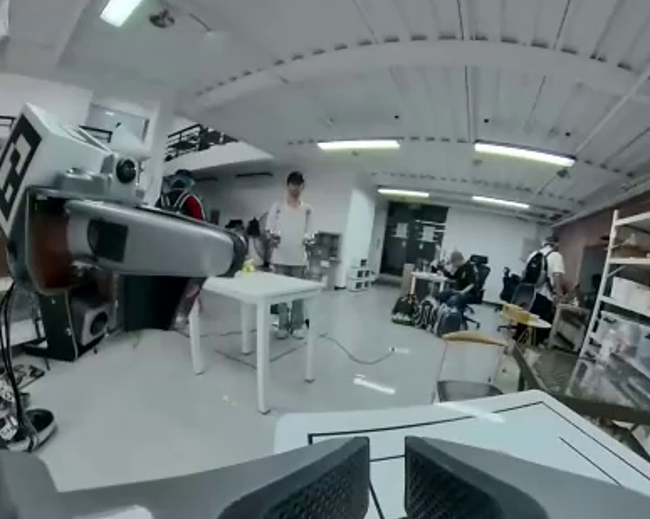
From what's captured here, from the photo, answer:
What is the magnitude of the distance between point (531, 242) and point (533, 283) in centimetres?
258.3

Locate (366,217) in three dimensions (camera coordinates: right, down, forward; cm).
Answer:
(93.9, -98.1, 586.3)

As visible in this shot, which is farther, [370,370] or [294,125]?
[294,125]

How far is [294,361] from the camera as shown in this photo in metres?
2.158

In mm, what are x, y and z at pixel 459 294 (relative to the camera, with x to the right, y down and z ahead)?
(1916, 466, 3281)

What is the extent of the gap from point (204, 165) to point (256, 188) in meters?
1.516

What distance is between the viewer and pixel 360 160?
5.239m

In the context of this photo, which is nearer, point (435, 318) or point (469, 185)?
point (435, 318)

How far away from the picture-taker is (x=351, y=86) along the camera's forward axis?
2799 mm

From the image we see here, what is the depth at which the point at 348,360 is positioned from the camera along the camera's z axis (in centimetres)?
224.0

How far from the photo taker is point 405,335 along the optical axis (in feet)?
9.918

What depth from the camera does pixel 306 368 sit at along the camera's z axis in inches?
73.06

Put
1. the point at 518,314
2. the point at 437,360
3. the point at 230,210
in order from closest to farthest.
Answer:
the point at 518,314, the point at 437,360, the point at 230,210

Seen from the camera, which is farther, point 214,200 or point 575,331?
point 214,200

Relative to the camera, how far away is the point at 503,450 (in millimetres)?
263

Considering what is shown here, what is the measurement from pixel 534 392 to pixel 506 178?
204.99 inches

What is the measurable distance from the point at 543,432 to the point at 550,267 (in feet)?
10.187

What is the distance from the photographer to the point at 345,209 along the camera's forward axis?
5459 mm

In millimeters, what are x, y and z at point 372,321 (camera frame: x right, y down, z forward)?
(653, 878, 3489)

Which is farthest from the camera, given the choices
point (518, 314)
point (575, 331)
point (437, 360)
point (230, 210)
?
point (230, 210)

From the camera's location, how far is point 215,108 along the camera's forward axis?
3.648 metres

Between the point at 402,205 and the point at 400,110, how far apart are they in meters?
2.505

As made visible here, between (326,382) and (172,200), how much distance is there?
2.137 metres
